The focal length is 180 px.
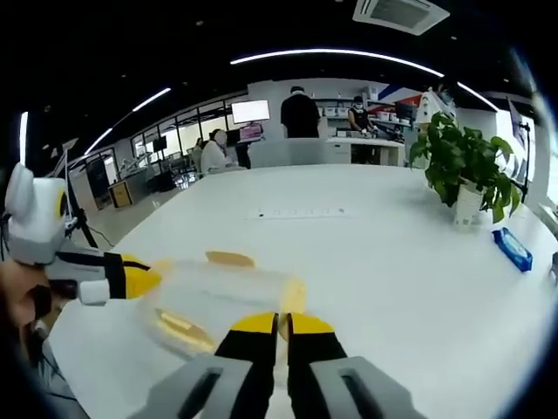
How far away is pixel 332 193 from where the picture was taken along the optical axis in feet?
1.892

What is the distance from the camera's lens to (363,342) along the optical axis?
0.165 m

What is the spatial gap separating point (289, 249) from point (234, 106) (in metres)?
2.616

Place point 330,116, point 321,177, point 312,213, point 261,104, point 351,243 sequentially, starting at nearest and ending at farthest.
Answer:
point 351,243 < point 312,213 < point 321,177 < point 261,104 < point 330,116

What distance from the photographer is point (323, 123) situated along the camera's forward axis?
2358 mm

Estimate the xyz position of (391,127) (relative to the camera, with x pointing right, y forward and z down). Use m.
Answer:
(2.723, 3.420, -2.319)

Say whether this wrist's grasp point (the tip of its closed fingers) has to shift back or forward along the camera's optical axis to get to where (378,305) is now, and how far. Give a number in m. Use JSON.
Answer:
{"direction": "forward", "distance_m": 0.078}

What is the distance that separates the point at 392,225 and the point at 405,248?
3.50 inches

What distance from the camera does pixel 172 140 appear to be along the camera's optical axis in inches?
164.89

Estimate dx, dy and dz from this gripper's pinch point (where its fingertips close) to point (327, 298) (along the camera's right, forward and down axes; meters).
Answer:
(0.054, 0.107, 0.050)

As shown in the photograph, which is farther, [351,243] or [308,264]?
[351,243]

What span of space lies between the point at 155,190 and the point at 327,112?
4.595 meters

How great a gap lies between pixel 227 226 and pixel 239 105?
249.9cm

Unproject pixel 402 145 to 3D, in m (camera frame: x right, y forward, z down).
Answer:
(1.833, 2.124, -1.166)

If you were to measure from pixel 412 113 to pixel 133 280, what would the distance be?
432.9 centimetres

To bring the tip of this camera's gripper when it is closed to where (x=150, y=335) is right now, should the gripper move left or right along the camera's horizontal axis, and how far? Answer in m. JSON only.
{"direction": "left", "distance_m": 0.202}

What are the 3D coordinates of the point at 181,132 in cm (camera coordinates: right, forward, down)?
(-274.5, 413.4, -253.5)

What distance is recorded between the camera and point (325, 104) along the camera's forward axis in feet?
11.918

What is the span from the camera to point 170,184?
12.123 ft

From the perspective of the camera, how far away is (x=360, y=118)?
2.993m

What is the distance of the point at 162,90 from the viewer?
252.0 centimetres

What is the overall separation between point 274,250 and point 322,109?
4.471m

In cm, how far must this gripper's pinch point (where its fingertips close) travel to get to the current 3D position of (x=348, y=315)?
12.6

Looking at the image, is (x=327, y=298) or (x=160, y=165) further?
(x=160, y=165)

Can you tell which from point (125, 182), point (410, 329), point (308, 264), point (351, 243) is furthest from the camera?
point (125, 182)

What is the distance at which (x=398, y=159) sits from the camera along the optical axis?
7.375 feet

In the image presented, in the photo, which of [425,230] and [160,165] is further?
[160,165]
